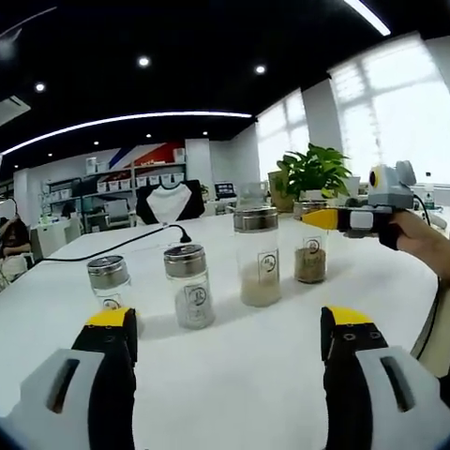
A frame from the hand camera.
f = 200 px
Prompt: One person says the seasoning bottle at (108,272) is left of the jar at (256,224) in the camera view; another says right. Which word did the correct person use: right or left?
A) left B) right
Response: A)

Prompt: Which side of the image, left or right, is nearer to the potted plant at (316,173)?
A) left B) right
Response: B)

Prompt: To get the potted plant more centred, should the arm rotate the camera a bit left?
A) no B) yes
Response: A)

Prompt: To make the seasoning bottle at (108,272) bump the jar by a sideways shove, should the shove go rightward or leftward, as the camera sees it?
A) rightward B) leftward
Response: A)

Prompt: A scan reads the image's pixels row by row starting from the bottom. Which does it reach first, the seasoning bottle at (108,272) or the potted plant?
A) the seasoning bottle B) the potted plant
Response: A)

